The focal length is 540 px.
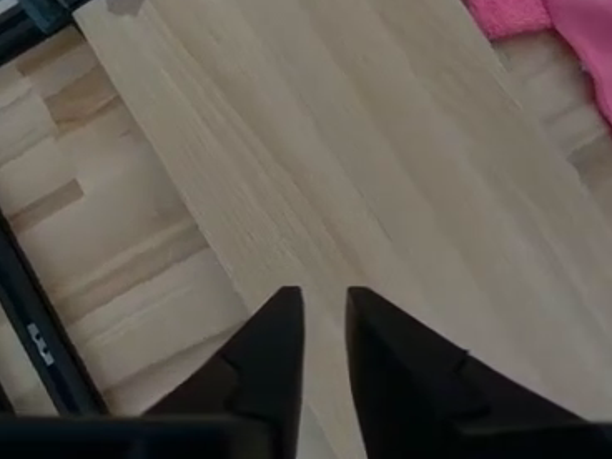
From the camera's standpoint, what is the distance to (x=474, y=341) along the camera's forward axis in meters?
0.30

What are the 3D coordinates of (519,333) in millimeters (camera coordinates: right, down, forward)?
(116, 57, 300)

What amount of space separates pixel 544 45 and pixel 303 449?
0.989 feet

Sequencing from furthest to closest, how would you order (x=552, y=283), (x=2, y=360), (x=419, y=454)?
(x=2, y=360), (x=552, y=283), (x=419, y=454)

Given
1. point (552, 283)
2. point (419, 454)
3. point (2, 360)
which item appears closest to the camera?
point (419, 454)

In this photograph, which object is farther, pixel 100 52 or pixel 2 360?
pixel 2 360

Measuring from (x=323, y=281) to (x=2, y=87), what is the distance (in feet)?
0.83

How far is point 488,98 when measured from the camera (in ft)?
1.01

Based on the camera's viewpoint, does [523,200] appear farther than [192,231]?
No

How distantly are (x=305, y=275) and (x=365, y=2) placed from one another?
0.16 m

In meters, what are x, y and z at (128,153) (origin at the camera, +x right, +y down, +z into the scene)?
(-0.118, -0.050, 0.349)

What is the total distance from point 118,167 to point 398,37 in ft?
0.64

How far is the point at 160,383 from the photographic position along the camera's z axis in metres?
0.34

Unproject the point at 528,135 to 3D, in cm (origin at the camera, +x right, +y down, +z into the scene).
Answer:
(12.4, -5.3, 30.7)

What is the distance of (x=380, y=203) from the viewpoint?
30.4 centimetres

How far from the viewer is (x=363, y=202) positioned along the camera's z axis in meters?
0.30

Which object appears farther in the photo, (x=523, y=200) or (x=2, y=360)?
(x=2, y=360)

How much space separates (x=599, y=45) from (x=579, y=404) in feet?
0.72

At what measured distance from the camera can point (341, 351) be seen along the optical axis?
29.9 cm

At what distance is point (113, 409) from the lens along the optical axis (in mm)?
339

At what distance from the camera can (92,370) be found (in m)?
0.34

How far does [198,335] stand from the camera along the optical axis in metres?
0.34

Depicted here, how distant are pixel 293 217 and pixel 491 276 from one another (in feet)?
0.37
